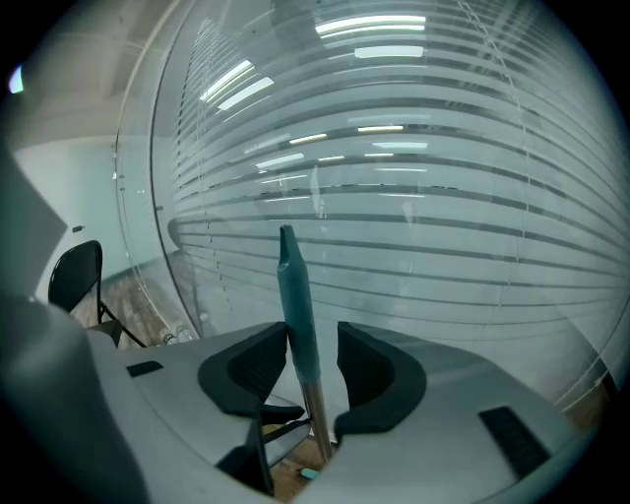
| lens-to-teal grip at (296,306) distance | 9.5 centimeters |
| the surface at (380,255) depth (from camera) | 11.9 centimeters |
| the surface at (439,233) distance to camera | 9.4 centimeters |
